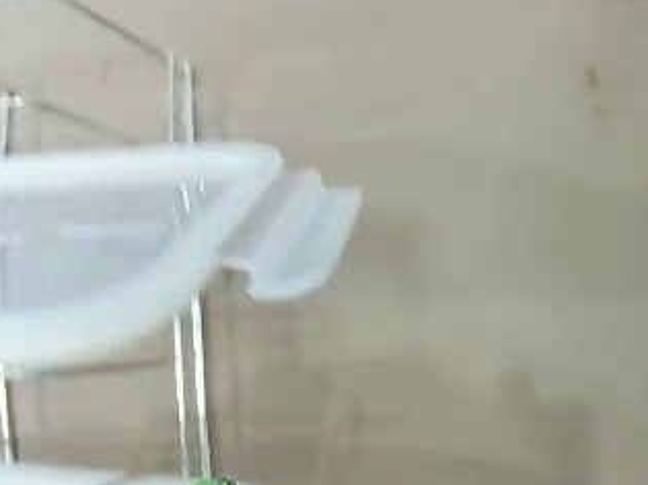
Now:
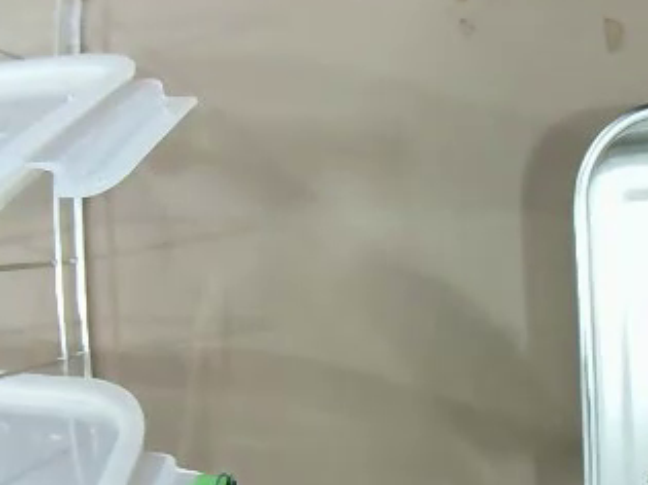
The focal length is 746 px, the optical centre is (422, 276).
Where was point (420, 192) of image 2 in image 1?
[558, 280]
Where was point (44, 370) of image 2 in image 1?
[157, 469]
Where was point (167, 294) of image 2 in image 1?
[294, 390]
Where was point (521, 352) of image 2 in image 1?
out of view
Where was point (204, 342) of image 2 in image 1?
[334, 438]
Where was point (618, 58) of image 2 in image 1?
out of view
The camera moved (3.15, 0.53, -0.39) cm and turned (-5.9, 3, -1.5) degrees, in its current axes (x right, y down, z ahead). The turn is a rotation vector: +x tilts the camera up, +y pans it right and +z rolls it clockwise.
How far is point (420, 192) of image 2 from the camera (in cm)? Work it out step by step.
In image 1: (558, 280)
Lens distortion: small
Without the rotation = (558, 280) rotated by (5.9, -3, 1.5) degrees = (519, 206)
Shift in x = 519 − 420 = 99 px
Pixels from centre = 519 − 422 = 97 px
Depth = (focal length × move right − pixels from centre × move ahead) ÷ shift = (746 × 3.15 − 97 × (-0.39)) ÷ 99 = (2349.9 − (-37.83)) ÷ 99 = 2387.73 ÷ 99 = 24.1 cm
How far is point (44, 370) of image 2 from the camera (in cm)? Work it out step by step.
In image 1: (157, 469)
Lens distortion: too large to triangulate
Depth by eye ≈ 24.8 cm
